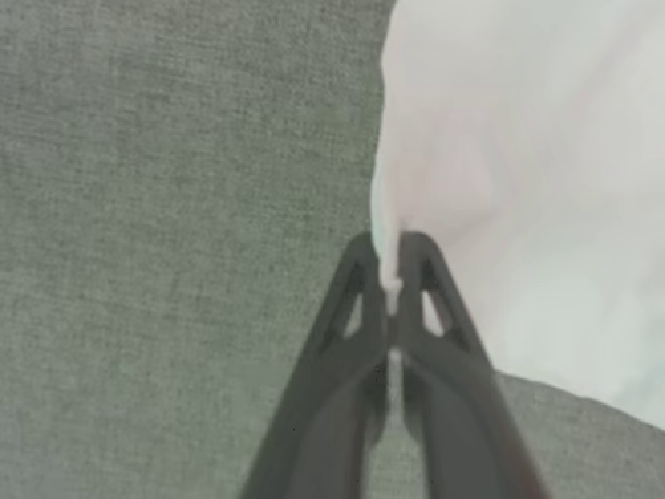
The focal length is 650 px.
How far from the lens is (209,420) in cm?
17.5

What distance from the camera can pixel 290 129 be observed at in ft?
0.484

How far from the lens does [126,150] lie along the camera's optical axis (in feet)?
0.510

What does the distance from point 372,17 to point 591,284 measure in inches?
3.06

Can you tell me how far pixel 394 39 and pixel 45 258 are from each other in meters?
0.101

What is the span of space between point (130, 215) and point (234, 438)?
0.207 ft

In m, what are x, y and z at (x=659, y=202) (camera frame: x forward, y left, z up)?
(0.137, -0.072, 0.010)

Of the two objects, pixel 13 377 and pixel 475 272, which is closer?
pixel 475 272

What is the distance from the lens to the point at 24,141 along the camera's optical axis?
0.160 metres

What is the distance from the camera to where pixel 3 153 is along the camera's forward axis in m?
0.162

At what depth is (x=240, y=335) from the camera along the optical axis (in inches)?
6.53

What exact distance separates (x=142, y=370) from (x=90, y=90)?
0.071 m

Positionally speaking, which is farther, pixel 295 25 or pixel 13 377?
pixel 13 377

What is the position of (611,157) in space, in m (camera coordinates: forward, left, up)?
(0.135, -0.061, 0.020)

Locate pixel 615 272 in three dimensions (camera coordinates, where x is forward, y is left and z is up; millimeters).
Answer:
(143, -64, -5)

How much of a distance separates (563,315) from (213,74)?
0.097 metres

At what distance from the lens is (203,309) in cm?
16.5

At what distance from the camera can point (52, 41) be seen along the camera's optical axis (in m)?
0.151

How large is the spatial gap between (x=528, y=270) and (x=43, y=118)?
0.387ft

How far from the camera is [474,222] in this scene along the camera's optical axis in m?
0.140
